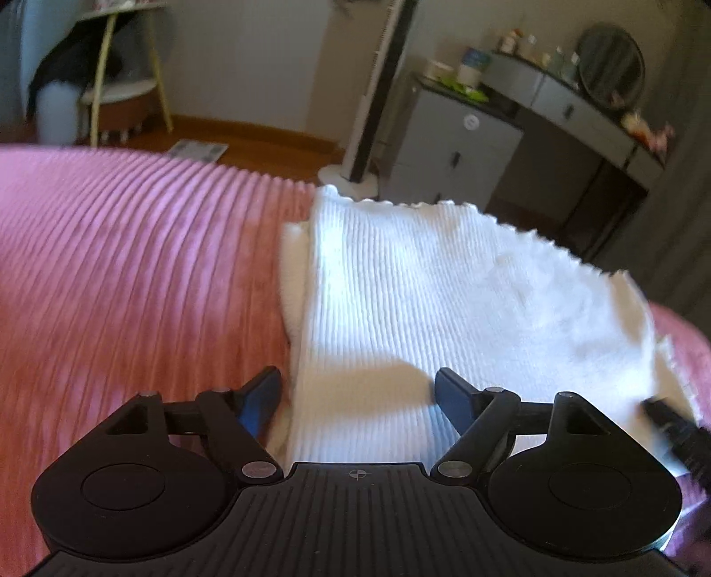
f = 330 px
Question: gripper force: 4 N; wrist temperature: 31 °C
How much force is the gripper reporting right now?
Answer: The gripper is reporting a force of 4 N.

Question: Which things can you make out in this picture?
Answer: Folded white ribbed fabric, pink ribbed bedding, grey vanity, round mirror, small table, black gripper

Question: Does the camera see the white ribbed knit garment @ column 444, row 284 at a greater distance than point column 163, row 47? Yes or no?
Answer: No

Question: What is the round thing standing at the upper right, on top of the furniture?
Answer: It is a round mirror with a dark frame.

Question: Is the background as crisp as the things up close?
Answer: No, it's softer and blurrier

